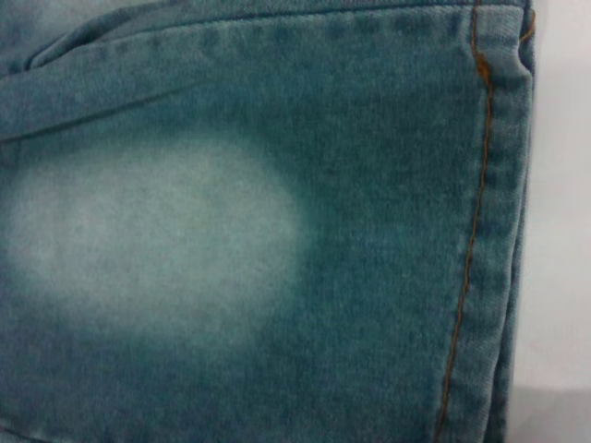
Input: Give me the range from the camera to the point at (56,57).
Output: 26.4 centimetres
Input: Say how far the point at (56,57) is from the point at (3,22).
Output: 10.2 centimetres
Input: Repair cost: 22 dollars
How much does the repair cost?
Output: 22 dollars
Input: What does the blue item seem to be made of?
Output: It seems to be made of denim.
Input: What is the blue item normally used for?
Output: It is normally worn as clothing.
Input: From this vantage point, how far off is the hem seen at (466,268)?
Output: 19.2 centimetres
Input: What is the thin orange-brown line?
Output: It is a line of stitching.
